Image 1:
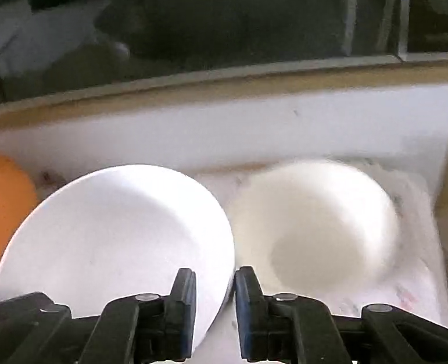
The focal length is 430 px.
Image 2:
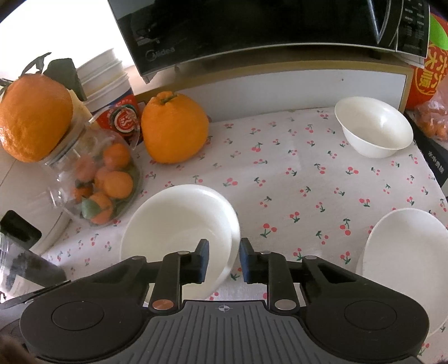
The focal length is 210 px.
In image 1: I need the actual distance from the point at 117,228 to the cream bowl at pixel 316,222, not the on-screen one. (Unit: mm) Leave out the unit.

188

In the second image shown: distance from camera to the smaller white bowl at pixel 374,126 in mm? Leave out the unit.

248

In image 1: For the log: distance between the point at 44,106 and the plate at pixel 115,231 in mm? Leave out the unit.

230

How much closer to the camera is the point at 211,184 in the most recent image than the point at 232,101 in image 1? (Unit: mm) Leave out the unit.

92

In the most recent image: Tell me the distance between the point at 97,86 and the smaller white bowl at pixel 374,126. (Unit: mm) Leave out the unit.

412

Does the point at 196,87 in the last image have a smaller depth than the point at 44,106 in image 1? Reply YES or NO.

YES.

